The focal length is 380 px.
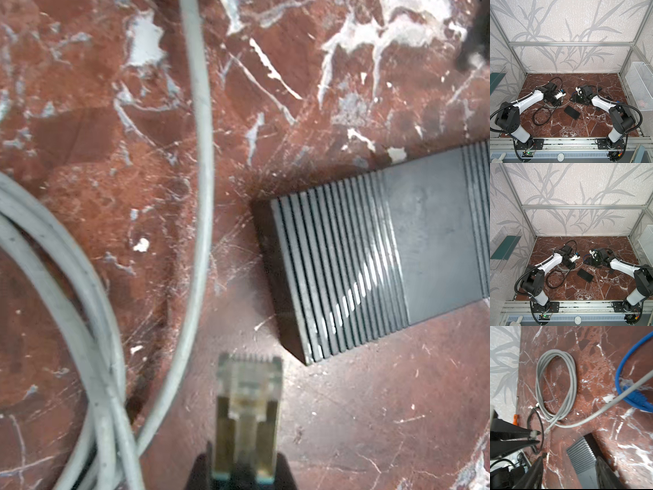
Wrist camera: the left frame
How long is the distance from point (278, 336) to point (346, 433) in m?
0.061

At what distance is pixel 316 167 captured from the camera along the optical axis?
0.180 m

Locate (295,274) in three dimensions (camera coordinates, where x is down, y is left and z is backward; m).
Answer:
(0.011, -0.020, -0.153)

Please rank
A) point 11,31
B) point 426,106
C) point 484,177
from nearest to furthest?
point 11,31, point 484,177, point 426,106

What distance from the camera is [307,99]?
17.7 centimetres

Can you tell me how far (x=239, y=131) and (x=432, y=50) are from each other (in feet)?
0.341

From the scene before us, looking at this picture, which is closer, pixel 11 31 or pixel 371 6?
pixel 11 31

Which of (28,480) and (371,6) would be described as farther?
(371,6)

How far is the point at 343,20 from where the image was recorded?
0.586ft

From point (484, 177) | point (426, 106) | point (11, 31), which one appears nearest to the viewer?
point (11, 31)

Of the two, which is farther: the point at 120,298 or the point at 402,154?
the point at 402,154

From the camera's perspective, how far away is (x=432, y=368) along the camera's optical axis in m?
0.202

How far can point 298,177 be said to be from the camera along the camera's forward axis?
178 mm

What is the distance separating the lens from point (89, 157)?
157 mm

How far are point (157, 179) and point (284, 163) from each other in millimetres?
57

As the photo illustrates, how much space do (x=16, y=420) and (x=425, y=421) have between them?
19.7 cm

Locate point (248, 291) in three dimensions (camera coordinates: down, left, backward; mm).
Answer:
(20, -2, -176)

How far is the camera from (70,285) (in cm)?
15.8

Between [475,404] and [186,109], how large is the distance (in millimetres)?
208

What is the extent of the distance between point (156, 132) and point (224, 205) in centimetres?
4.1

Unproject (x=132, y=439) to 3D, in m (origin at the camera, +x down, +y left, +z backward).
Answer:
(0.071, 0.044, -0.148)

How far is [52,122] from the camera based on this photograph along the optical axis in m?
0.153

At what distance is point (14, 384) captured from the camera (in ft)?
0.510
